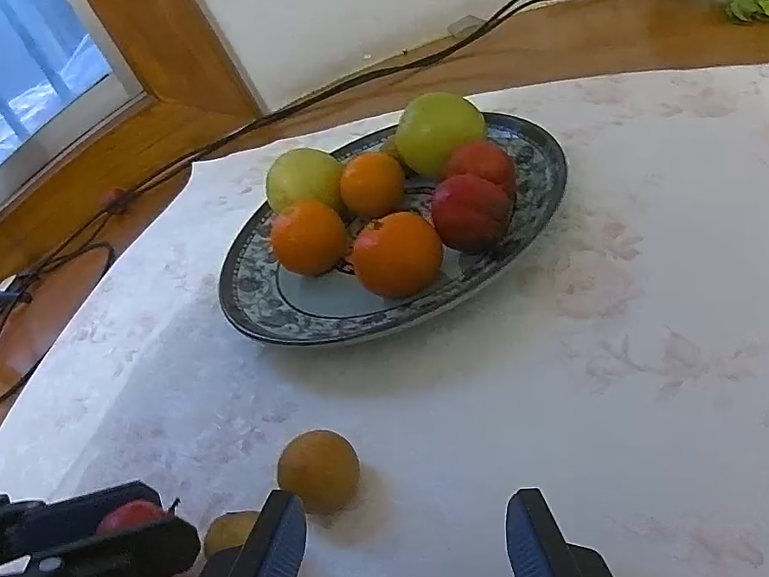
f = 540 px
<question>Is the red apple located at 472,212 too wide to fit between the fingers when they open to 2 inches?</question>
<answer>no</answer>
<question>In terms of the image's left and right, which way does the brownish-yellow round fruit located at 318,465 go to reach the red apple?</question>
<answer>right</answer>
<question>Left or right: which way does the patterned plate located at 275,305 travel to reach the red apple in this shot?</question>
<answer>right</answer>
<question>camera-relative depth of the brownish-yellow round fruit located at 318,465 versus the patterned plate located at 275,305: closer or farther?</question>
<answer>closer</answer>
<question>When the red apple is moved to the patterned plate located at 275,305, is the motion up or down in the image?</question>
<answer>down</answer>
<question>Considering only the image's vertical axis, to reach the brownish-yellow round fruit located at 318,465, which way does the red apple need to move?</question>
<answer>down</answer>
